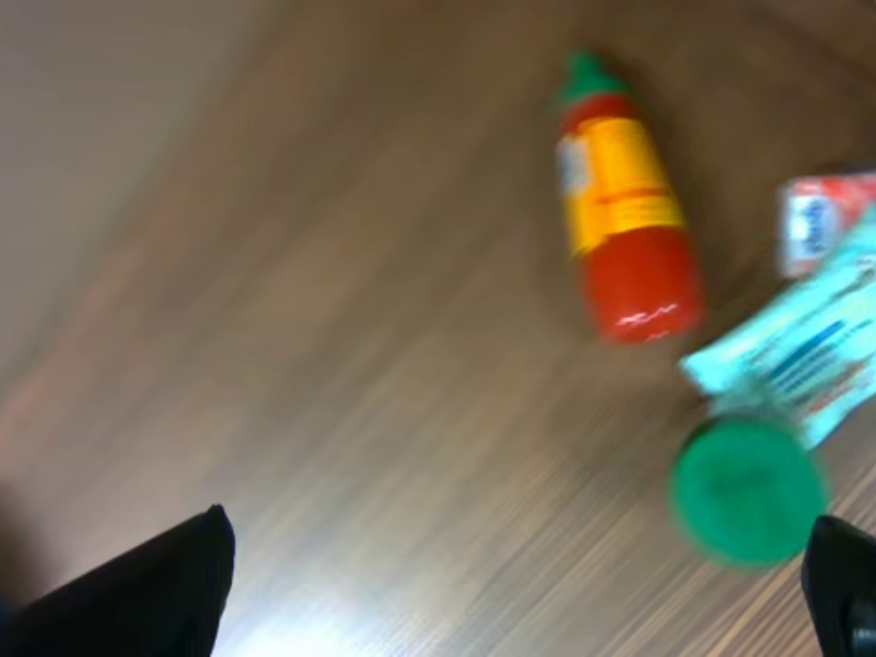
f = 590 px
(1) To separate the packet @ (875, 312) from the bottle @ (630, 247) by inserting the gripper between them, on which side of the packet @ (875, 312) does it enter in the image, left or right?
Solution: left
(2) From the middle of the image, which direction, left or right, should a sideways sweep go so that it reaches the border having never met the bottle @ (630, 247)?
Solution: left
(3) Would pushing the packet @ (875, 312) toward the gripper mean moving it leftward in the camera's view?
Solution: yes
